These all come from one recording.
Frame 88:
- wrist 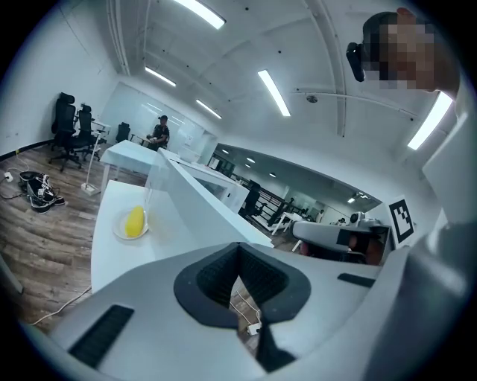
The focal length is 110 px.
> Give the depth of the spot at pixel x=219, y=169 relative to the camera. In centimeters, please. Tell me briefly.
414 cm or so.
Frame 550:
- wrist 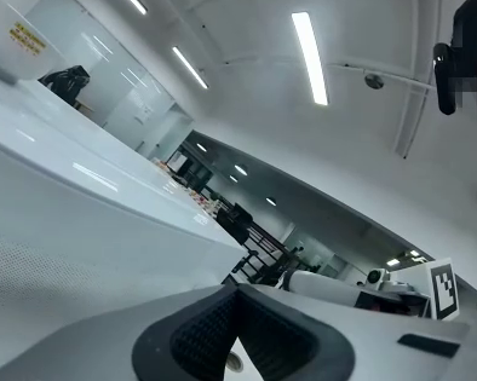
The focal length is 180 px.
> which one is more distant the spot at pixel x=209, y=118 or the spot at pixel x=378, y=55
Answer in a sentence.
I'd go with the spot at pixel x=209, y=118.
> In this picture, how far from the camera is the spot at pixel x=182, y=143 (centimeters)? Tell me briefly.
538 cm from the camera.
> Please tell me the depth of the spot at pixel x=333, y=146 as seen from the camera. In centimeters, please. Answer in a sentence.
The depth is 302 cm.
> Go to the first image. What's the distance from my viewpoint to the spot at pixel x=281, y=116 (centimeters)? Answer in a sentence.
That's 318 cm.
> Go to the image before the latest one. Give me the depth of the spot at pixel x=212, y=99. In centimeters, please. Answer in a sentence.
I'd estimate 414 cm.
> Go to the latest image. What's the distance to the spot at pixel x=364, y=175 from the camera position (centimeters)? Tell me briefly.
264 cm from the camera.
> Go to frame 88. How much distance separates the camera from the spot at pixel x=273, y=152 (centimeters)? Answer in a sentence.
I'd estimate 357 cm.
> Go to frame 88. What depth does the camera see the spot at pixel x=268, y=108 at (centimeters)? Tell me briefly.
Close to 316 cm.
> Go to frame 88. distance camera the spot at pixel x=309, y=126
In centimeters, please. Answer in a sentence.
It's roughly 277 cm from the lens.
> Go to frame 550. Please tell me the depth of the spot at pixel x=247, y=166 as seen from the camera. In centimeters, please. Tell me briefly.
Estimated at 495 cm.
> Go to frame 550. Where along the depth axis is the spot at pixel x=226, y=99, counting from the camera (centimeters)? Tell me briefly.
Depth: 480 cm.
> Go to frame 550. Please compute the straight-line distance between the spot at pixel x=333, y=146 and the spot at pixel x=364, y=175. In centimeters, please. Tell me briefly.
Roughly 77 cm in a straight line.
